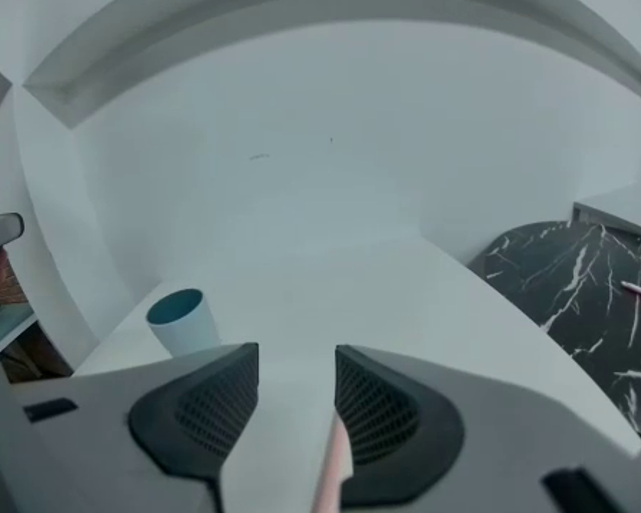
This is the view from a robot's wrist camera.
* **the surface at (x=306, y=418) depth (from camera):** 22.0 cm
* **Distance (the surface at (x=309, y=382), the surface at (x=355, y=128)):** 50.7 cm
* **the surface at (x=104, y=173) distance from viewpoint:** 41.3 cm
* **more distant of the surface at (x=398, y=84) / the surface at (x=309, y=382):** the surface at (x=398, y=84)
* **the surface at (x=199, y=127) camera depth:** 41.0 cm
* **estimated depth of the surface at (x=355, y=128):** 45.6 cm
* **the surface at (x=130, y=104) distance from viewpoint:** 34.7 cm
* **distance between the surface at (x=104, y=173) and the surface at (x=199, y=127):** 34.5 cm
